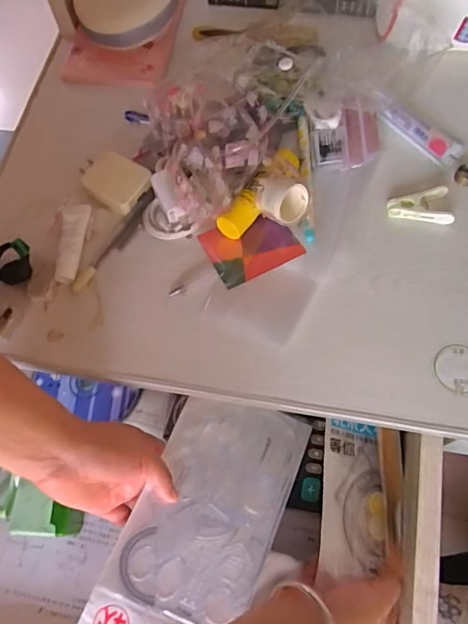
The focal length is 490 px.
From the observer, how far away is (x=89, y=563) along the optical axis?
18.65 inches

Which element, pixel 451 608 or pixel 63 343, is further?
pixel 451 608

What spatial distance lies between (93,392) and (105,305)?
0.365ft

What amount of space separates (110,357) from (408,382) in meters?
0.245

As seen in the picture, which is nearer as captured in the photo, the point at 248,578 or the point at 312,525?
the point at 248,578

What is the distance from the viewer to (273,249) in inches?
16.59

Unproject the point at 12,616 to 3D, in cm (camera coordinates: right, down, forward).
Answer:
(-20.8, 28.6, 45.9)

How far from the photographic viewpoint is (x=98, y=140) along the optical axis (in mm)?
500

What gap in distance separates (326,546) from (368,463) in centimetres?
8.5

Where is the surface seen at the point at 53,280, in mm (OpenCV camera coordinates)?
(-156, -27, 432)

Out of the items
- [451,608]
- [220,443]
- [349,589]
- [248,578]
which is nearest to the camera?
[349,589]

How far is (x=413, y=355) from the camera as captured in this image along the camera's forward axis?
0.400 metres

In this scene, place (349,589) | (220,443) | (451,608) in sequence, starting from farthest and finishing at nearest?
(451,608)
(220,443)
(349,589)

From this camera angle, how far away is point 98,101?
524mm

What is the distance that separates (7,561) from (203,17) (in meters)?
0.613

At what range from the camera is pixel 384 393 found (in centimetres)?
38.7

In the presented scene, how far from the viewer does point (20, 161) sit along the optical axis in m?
0.493

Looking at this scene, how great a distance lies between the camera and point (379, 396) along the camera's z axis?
1.266ft

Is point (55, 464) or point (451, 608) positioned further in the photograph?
point (451, 608)

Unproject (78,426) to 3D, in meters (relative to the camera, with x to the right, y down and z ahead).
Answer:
(-0.118, 0.088, 0.375)

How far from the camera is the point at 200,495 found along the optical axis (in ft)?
1.403

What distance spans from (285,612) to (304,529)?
0.521 feet

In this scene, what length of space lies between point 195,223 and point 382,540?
1.033 feet
